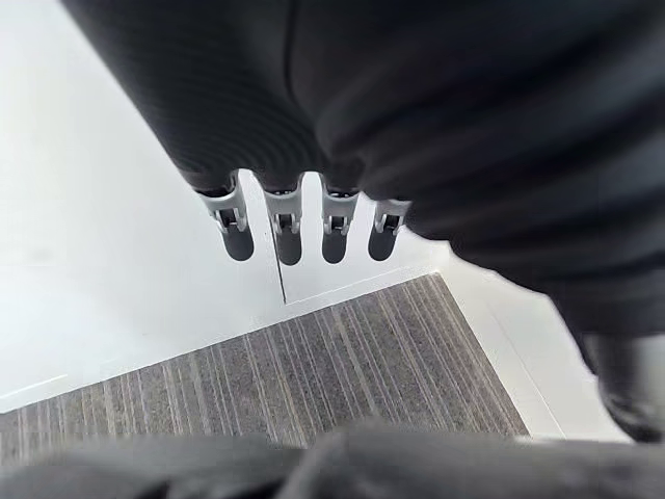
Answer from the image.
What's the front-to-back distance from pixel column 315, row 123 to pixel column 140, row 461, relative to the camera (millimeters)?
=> 38
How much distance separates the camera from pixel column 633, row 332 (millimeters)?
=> 83
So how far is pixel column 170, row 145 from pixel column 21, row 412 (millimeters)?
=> 783
